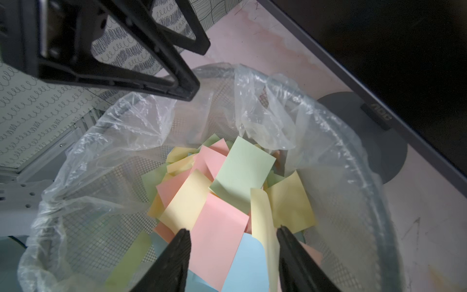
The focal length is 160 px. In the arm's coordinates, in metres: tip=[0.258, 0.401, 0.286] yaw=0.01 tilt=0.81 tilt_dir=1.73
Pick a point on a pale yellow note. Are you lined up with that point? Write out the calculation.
Pale yellow note: at (263, 222)
Where the gripper would land if lowered straight down: (244, 222)
Error right in the image ≈ 0.020 m
Error up in the image ≈ 0.001 m
Image right, in the arm's axes = (cos(yaw), sin(yaw)) = (cos(0.01), sin(0.01)) = (1.000, 0.010)
Image up, in the arm's axes = (-sin(yaw), cos(yaw)) = (-0.010, 1.000)
Move = error right × image right + error up × image up = 0.020 × (1.000, 0.010) + 0.001 × (-0.010, 1.000) = (0.020, 0.001) m
New position = tip + move = (0.258, 0.401) + (0.020, 0.001) = (0.278, 0.402) m
Distance to move = √(0.020² + 0.001²) = 0.02002 m
Lined up (within 0.02 m)? 0.02002 ≥ 0.02, so no
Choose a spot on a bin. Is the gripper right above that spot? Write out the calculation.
Bin: at (121, 177)
Where the gripper would land if lowered straight down: (244, 222)
Error right in the image ≈ -0.121 m
Error up in the image ≈ 0.039 m
Image right, in the arm's axes = (cos(yaw), sin(yaw)) = (cos(0.01), sin(0.01)) = (1.000, 0.010)
Image up, in the arm's axes = (-sin(yaw), cos(yaw)) = (-0.010, 1.000)
Move = error right × image right + error up × image up = -0.121 × (1.000, 0.010) + 0.039 × (-0.010, 1.000) = (-0.121, 0.038) m
New position = tip + move = (0.258, 0.401) + (-0.121, 0.038) = (0.137, 0.439) m
Distance to move = √((-0.121)² + 0.038²) = 0.127 m
Lined up (within 0.02 m)? 0.127 ≥ 0.02, so no
